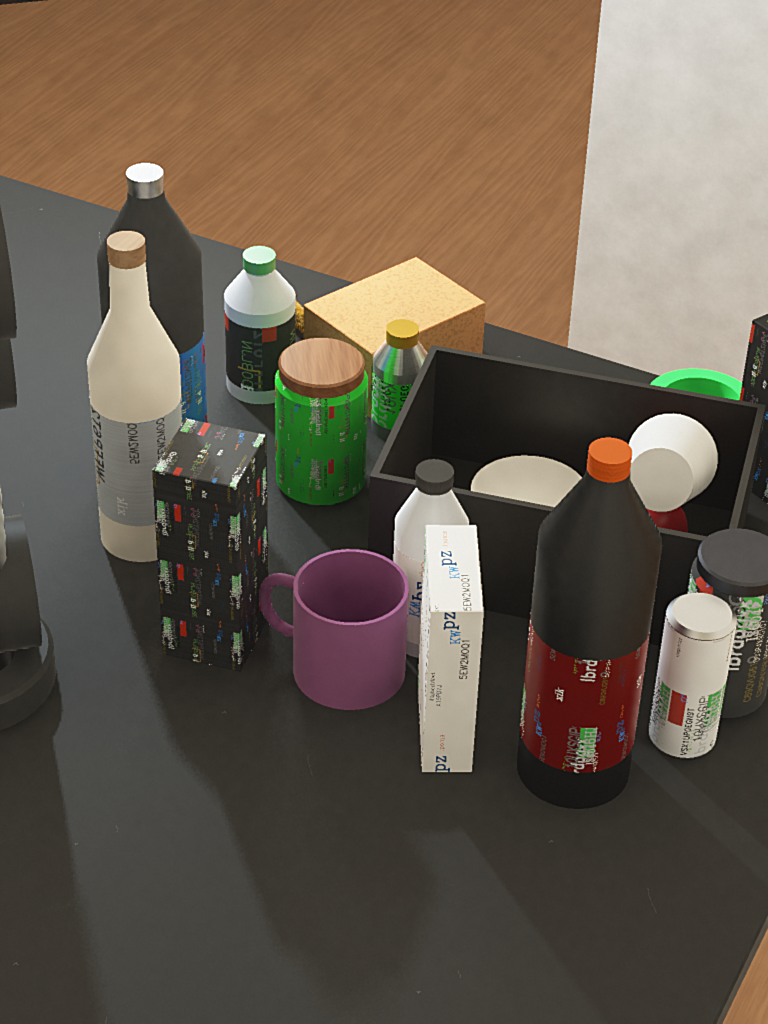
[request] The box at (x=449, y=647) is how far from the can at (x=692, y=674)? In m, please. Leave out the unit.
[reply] 0.19
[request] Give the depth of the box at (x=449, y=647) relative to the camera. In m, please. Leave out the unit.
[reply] 1.52
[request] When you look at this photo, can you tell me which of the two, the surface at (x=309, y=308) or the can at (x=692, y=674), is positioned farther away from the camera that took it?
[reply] surface at (x=309, y=308)
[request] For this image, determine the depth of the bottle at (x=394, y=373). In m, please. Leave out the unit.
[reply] 1.88
